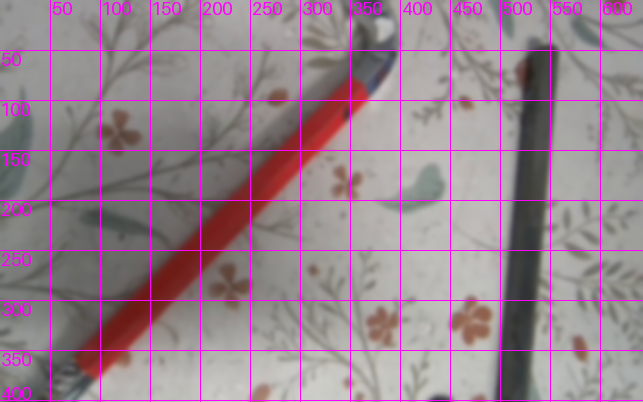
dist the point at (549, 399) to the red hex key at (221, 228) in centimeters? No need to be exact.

14

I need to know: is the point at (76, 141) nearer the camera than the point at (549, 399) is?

Yes.

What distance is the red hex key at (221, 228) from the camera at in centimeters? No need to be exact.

14

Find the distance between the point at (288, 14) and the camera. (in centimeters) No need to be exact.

16

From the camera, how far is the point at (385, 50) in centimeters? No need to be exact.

16

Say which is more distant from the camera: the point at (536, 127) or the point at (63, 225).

point at (536, 127)

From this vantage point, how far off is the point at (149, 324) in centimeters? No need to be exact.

13

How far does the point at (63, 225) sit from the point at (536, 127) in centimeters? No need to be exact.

18

